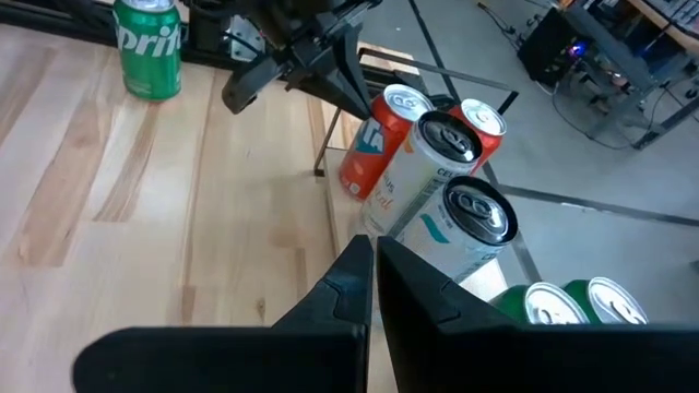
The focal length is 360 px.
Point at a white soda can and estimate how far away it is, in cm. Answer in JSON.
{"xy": [440, 151], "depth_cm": 25.6}
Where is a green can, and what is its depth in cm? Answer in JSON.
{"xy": [607, 304], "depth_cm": 25.8}
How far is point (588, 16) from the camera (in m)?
3.056
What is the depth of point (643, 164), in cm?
288.4
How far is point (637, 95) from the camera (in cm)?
268.1
